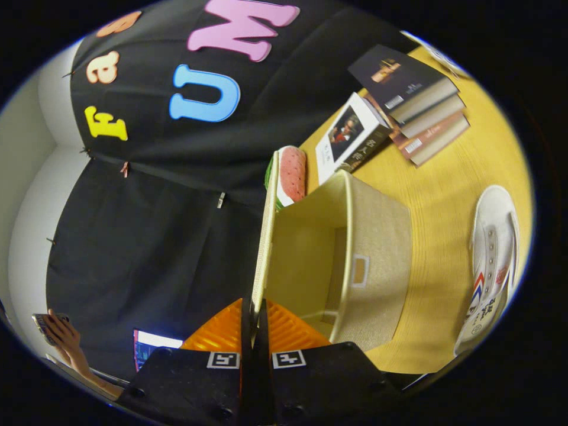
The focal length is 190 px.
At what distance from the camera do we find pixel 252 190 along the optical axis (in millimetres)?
1137

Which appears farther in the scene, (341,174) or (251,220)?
(251,220)

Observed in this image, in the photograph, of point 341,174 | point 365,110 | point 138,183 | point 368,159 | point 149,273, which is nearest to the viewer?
point 341,174

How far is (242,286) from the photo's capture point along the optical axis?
1.008m

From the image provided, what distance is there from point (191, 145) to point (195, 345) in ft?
3.275

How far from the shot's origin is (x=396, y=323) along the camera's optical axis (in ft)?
0.683

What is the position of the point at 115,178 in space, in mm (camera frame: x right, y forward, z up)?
(-1096, 903, 281)

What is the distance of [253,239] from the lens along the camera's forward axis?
1.134 meters

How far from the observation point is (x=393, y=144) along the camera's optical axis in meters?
0.348

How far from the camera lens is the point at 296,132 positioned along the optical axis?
2.527ft

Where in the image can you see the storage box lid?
(265, 236)

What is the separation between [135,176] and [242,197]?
0.752m

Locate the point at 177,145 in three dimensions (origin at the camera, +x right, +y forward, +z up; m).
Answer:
(-0.539, 0.843, 0.413)

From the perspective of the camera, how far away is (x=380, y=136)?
12.78 inches

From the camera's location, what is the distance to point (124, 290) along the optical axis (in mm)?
705

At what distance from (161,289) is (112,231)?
0.497 metres

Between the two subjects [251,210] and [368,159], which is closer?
[368,159]

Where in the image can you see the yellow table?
[438,195]

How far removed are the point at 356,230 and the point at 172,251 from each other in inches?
40.42
